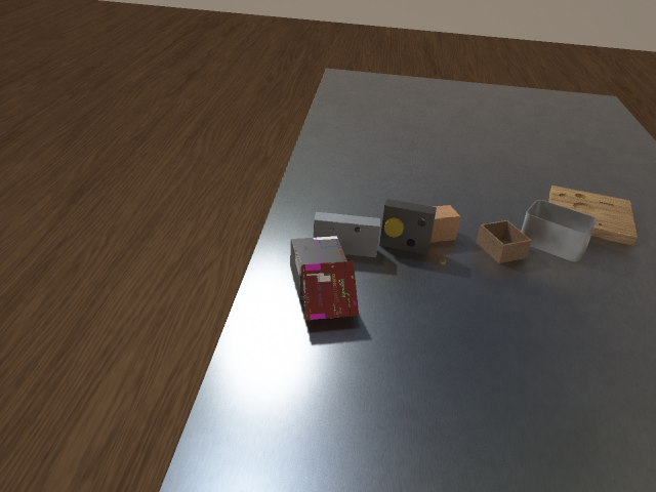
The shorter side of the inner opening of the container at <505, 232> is 0.053 meters.
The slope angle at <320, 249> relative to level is 0 degrees.
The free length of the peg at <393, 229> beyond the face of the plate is 0.010 meters.
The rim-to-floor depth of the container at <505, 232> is 0.035 meters.
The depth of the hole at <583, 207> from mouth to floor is 0.005 meters.
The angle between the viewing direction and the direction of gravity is 57 degrees.
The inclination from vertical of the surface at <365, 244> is 0 degrees.
